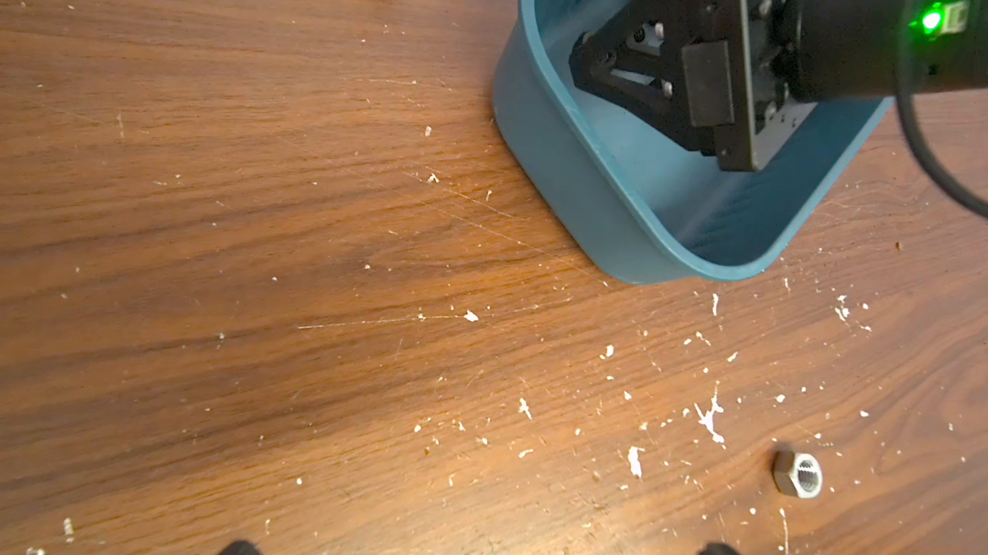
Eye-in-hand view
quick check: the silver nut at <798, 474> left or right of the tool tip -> right
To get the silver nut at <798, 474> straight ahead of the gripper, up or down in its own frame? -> down
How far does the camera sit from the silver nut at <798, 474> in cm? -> 27.5
